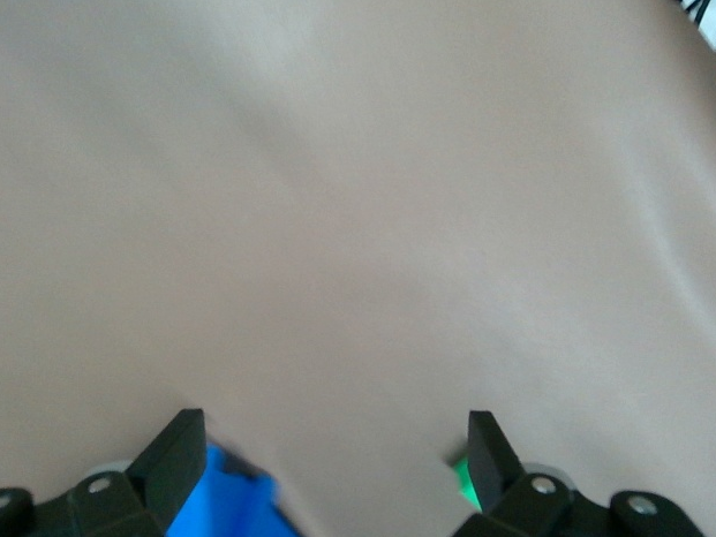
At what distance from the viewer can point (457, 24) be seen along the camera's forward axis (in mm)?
342

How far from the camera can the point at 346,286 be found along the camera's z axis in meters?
0.388

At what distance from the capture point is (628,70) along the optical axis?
35.2 cm

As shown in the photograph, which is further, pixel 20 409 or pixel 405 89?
pixel 20 409

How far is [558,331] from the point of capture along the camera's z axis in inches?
15.59

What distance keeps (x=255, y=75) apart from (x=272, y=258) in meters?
0.148

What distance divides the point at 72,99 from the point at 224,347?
0.239 meters

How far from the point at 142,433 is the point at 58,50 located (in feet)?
1.116

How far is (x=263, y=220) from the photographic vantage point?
0.379 m

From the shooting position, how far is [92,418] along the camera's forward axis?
426 mm

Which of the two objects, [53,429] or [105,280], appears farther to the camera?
[53,429]

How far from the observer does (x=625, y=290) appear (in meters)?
0.389

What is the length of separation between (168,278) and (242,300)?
0.067 metres

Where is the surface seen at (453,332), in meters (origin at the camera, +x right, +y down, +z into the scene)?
(0.085, 0.057, 0.395)

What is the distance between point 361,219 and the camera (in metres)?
0.376

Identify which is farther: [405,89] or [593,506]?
[405,89]

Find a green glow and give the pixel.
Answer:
[466, 479]

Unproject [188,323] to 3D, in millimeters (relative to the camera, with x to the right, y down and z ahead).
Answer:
(-151, 49, 401)
